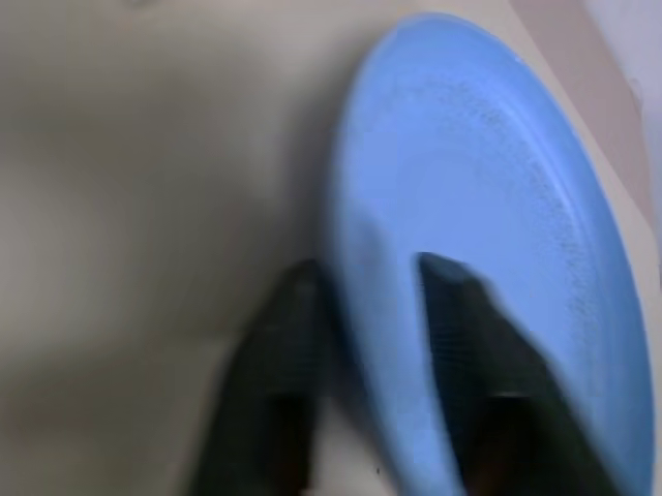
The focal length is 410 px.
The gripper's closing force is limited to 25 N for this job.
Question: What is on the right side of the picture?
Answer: It is a blue plate or shallow dish.

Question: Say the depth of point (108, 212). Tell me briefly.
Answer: Estimated at 8.7 cm.

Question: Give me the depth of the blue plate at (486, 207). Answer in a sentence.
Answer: The camera is 17.7 cm from the blue plate at (486, 207).

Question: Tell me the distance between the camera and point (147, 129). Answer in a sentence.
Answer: Its depth is about 9.6 cm.

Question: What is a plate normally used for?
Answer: It is normally used for serving or holding food.

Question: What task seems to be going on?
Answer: The gripper seems to be grasping or releasing a dish by its rim.

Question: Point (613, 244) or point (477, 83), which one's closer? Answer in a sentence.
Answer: Point (477, 83) is closer.

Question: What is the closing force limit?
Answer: The closing force limit is 25 N.

